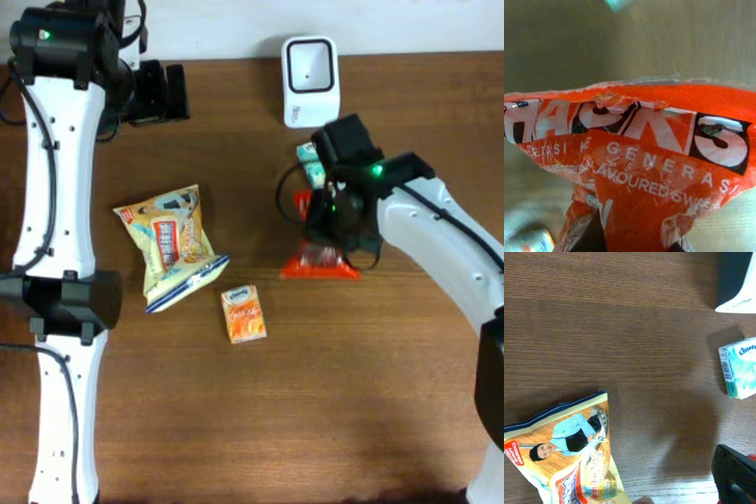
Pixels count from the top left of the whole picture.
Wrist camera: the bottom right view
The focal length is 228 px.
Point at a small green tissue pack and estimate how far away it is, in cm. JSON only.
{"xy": [743, 367], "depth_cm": 30.4}
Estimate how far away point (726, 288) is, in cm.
28.9
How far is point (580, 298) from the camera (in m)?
0.276
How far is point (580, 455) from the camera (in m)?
0.252
